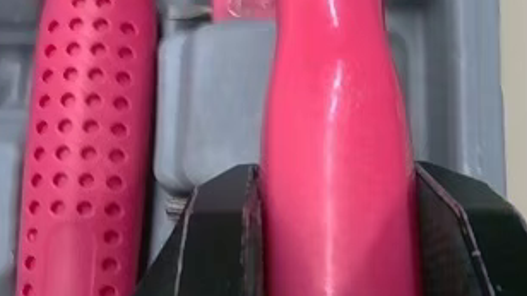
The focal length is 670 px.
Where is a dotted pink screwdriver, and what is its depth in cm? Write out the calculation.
Location: (72, 207)
Edges: (31, 115), (150, 129)
Span in pixels = √((150 - 31)² + (129 - 115)²) = 120 px
Real span ≈ 2.0 cm
Distance from the camera = focal length × real span / span in pixels = 670 × 2.0 / 120 = 11.2 cm
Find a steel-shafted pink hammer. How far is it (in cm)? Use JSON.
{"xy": [339, 72], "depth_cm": 9.0}
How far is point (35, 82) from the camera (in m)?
0.113
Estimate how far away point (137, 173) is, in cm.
11.2
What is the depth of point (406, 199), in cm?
8.5
